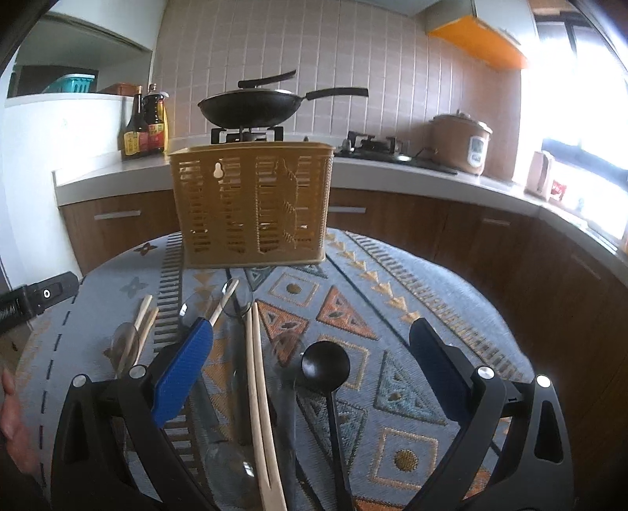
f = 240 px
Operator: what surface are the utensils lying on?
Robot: They're on a table covered with a blue-grey patterned cloth.
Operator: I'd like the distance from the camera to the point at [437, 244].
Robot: 56.8 cm
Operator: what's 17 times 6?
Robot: It's 102
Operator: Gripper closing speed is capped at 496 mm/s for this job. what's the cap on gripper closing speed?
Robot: The closing speed is capped at 496 mm/s.
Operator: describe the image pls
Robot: A gripper's black jaws reach over a patterned tabletop with spoons, chopsticks and a slotted tan basket, with a kitchen counter, stove and pan behind.
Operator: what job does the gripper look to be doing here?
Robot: Probably sorting utensils into the basket
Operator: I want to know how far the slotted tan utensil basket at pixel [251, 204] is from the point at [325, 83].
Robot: 87.1 cm
